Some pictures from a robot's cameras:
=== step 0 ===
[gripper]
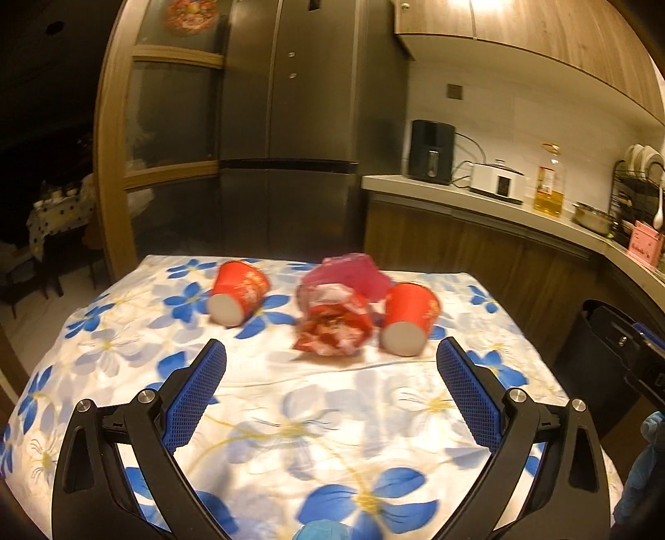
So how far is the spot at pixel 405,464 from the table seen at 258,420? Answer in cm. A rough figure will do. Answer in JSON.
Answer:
{"answer_cm": 13}
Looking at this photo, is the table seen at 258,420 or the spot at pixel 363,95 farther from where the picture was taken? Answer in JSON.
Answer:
{"answer": "spot at pixel 363,95"}
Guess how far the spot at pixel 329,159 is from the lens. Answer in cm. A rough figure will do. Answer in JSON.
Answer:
{"answer_cm": 81}
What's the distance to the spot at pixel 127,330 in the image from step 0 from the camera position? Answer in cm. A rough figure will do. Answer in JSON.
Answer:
{"answer_cm": 26}
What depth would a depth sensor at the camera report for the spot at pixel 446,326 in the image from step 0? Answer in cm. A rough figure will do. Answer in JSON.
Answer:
{"answer_cm": 35}
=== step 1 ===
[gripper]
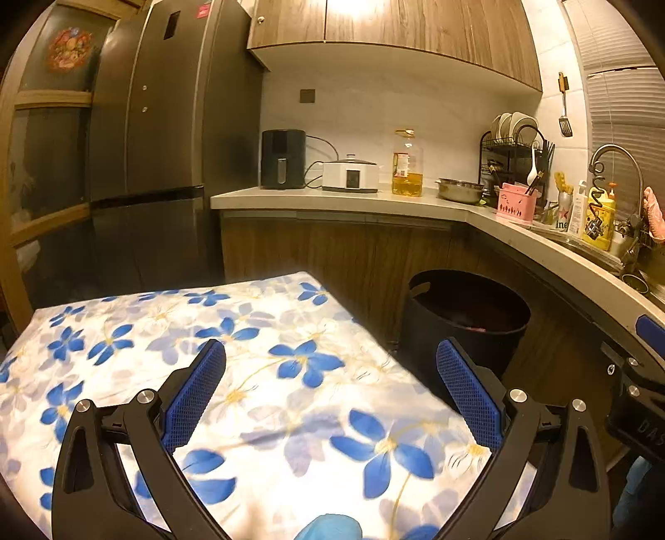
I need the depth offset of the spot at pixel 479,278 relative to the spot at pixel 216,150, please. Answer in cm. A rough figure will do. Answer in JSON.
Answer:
{"answer_cm": -41}
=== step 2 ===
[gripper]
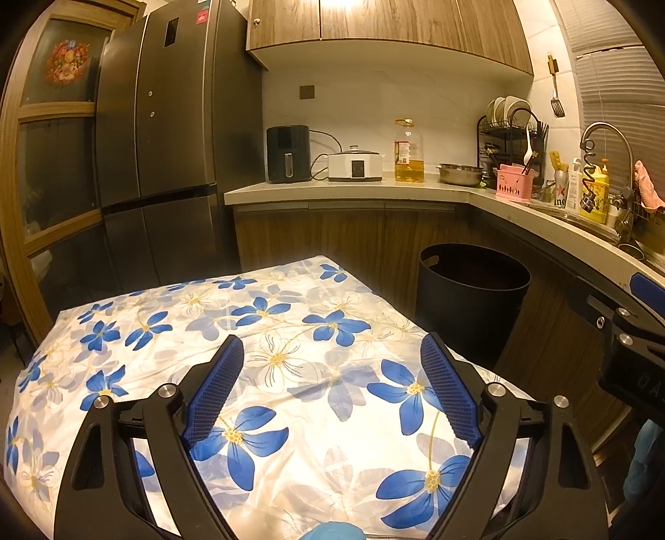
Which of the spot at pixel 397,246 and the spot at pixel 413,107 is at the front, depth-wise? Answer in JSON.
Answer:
{"answer": "spot at pixel 397,246"}
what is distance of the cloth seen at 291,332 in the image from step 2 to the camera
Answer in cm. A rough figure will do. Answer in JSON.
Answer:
{"answer_cm": 36}
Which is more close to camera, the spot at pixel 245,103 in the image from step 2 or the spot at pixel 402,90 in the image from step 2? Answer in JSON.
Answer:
{"answer": "spot at pixel 245,103 in the image from step 2"}
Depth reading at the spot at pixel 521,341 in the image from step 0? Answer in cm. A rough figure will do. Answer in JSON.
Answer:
{"answer_cm": 32}
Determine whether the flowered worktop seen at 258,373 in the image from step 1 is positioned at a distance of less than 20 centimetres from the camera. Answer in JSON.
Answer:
{"answer": false}
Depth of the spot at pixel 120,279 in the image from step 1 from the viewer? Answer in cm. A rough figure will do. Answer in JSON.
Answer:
{"answer_cm": 92}
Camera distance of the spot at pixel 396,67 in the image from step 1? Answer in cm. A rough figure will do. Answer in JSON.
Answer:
{"answer_cm": 102}
